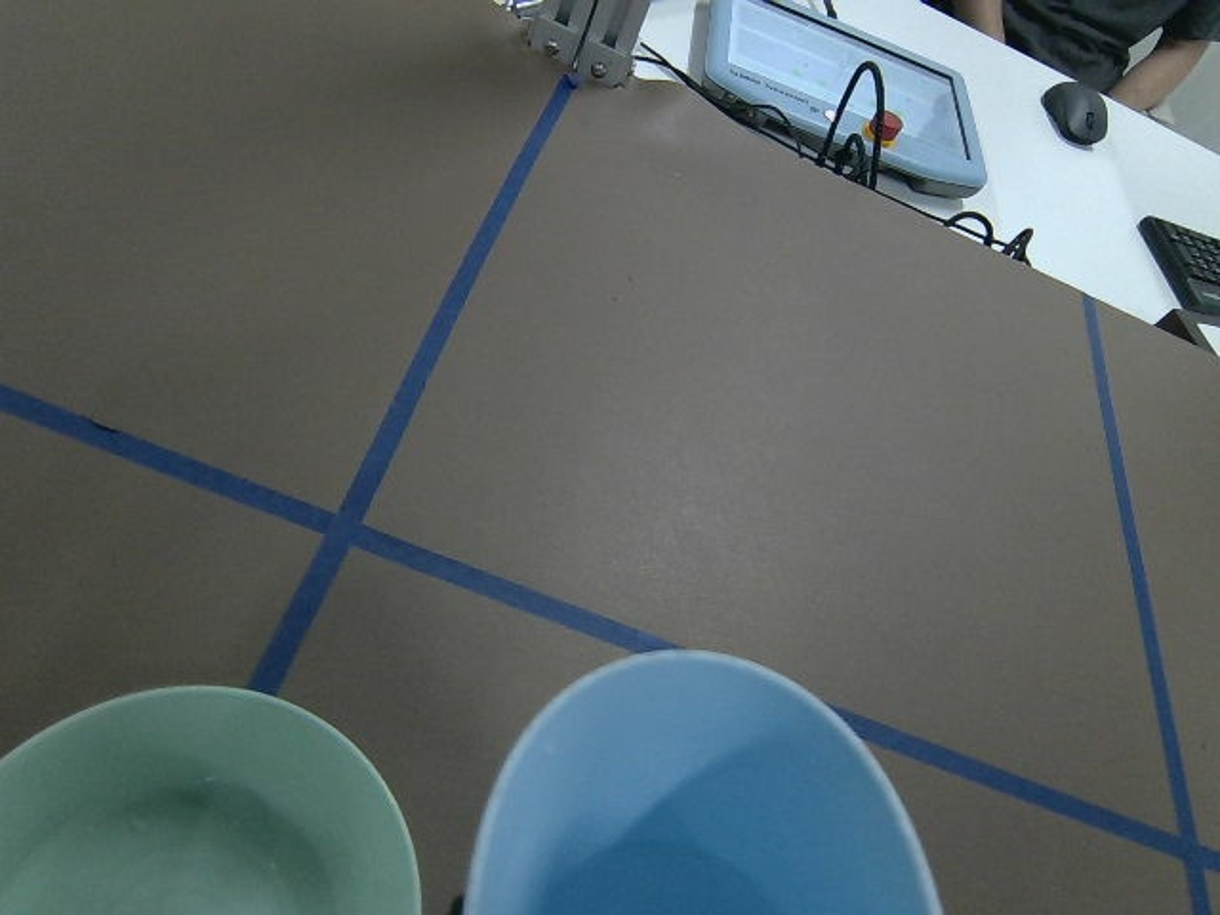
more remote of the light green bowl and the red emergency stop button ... red emergency stop button
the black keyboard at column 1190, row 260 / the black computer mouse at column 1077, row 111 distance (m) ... 0.247
